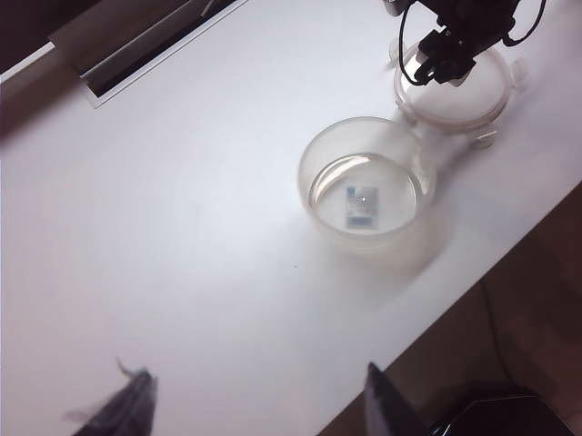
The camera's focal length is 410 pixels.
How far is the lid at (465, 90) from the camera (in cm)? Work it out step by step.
True span ~ 15.5 cm
Edges: (399, 104), (510, 82)
Apparent span = sqrt((510 - 399)**2 + (104 - 82)**2) = 113 px
Distance = focal length * true span / apparent span = 410 * 15.5 / 113 = 56.2 cm
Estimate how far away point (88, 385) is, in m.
0.485
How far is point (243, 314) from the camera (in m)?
0.496
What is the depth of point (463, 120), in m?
0.557
